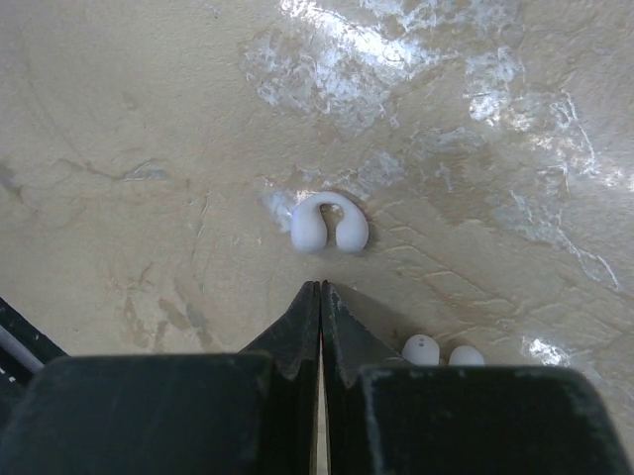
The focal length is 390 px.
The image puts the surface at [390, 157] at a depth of 0.14 meters.
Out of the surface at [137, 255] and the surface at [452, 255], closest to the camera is the surface at [452, 255].
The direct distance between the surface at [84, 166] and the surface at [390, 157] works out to 0.14 meters.
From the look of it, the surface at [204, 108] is 0.16 meters from the camera.
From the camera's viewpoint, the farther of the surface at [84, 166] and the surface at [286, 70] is the surface at [84, 166].
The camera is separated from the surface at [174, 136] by 0.16 meters.
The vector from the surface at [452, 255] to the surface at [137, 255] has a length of 0.14 meters.
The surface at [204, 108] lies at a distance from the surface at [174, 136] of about 0.02 meters.
